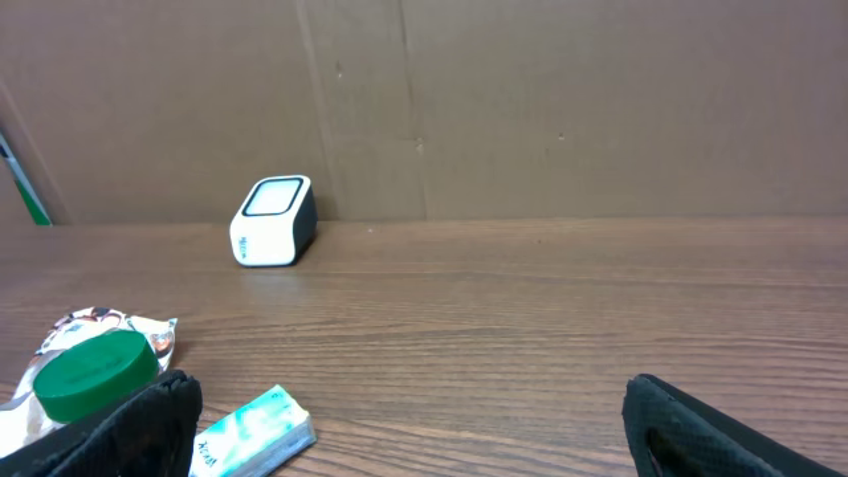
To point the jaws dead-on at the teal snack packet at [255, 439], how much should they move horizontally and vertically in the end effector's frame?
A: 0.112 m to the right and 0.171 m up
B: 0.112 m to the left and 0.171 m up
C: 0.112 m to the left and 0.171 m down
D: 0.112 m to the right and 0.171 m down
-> C: 0.112 m to the left and 0.171 m down
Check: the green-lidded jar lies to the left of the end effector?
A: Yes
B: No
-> A: Yes
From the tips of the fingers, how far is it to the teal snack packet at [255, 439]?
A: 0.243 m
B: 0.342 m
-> A: 0.243 m
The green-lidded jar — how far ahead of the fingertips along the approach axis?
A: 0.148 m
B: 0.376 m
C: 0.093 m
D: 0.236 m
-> A: 0.148 m
